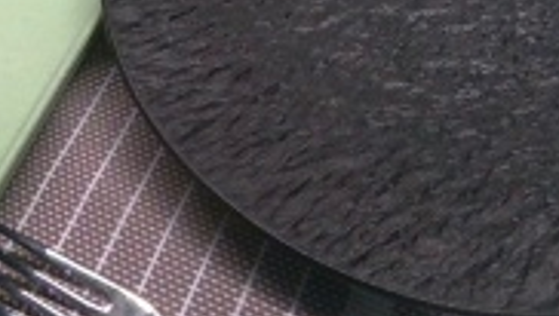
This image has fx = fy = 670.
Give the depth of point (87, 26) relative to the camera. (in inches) 7.6in.
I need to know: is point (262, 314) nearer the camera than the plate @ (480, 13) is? Yep.
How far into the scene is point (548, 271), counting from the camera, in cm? 17.1cm.
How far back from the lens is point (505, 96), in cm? 19.9cm.
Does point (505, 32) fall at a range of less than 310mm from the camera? Yep.
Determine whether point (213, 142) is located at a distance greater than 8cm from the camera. Yep.
